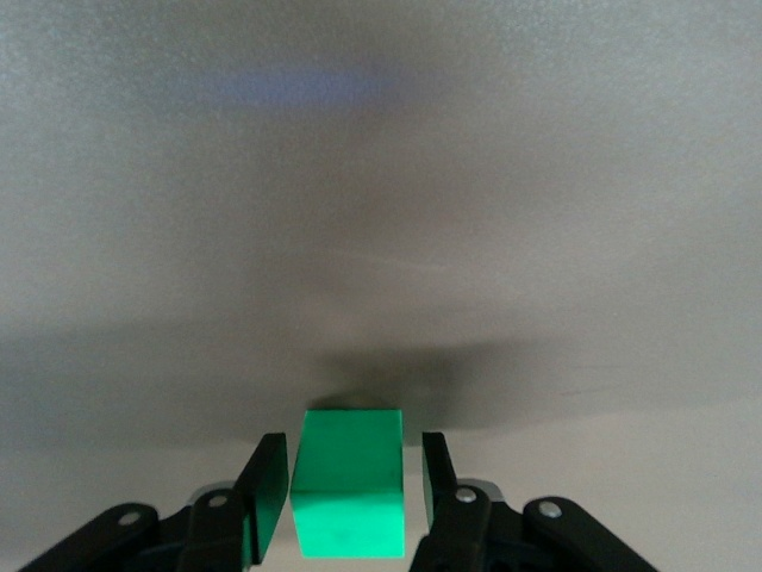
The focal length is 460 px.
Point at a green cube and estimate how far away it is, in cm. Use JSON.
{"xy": [348, 503], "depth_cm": 13.7}
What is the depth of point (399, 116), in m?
0.11
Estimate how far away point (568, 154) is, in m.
0.12
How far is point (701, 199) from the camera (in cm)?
12.3
